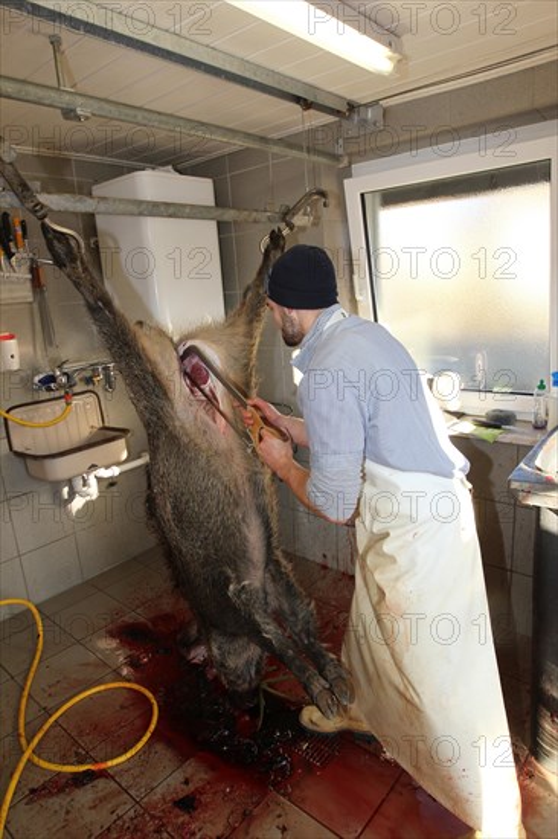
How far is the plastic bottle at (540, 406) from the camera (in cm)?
214.5
